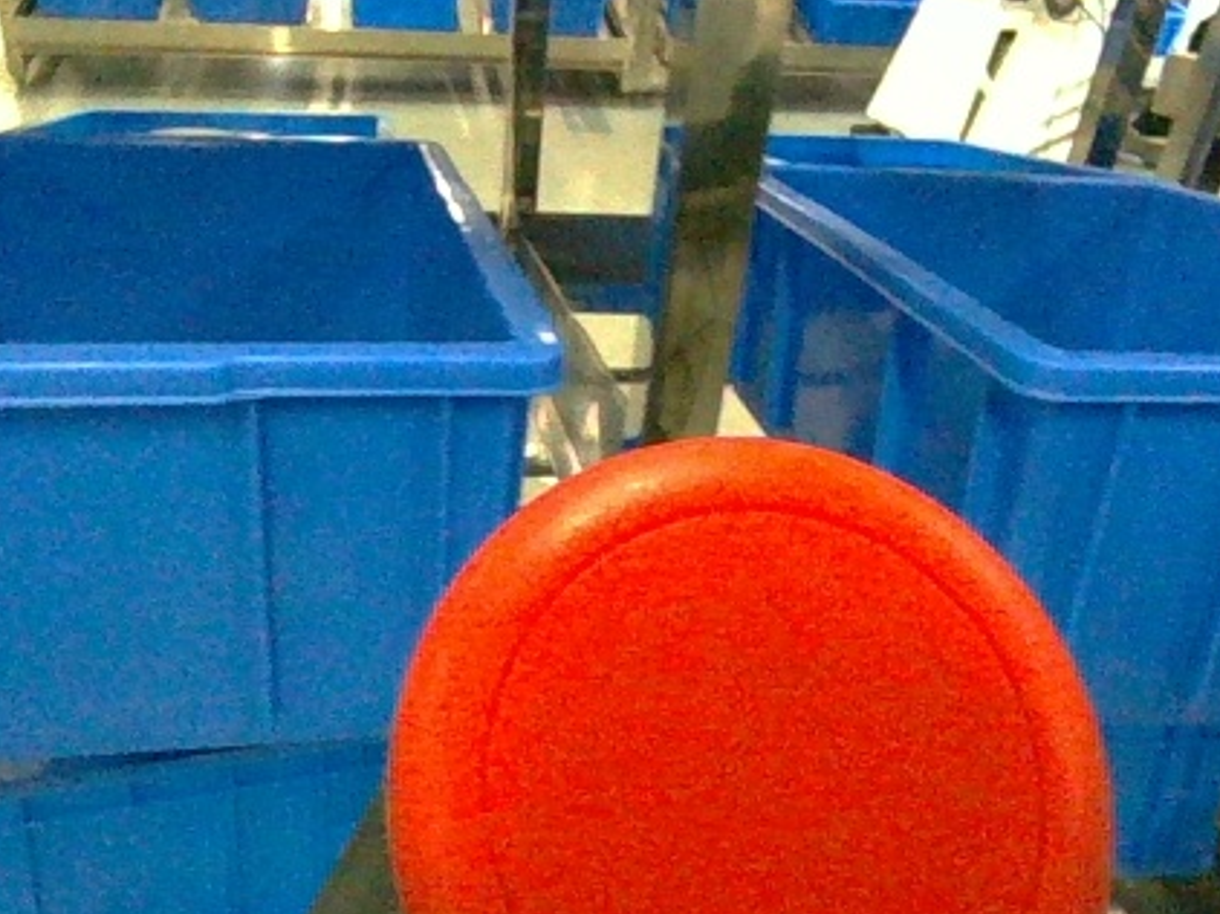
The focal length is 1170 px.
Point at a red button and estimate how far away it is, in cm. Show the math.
Location: (753, 773)
Opposite edges: (391, 779), (1105, 779)
Span in pixels = 1105 - 391 = 714 px
Actual span: about 4.0 cm
Depth = focal length * actual span / span in pixels = 1170 * 4.0 / 714 = 6.6 cm
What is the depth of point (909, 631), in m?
0.064
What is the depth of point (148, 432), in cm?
38.8
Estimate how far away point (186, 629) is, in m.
0.426
